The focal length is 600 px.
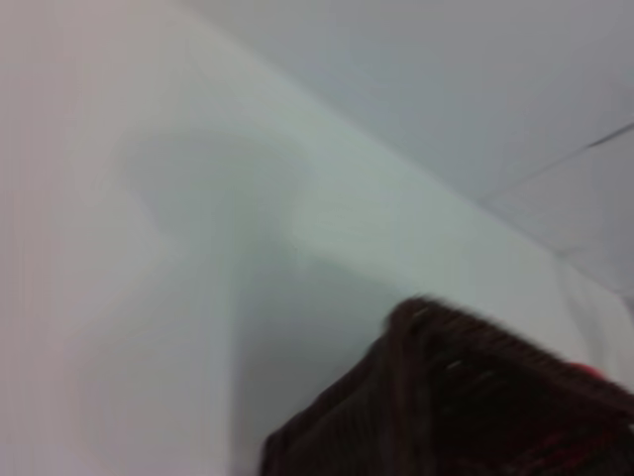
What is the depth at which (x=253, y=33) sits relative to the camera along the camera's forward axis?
0.399m

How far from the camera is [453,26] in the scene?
38.8cm

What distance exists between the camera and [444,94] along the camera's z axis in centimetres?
43.8

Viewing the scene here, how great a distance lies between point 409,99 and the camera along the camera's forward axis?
44.4 cm

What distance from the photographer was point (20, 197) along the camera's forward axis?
0.879 feet

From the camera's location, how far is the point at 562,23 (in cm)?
38.2

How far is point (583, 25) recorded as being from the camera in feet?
1.257

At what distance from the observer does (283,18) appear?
1.284ft

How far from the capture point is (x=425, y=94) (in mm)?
439
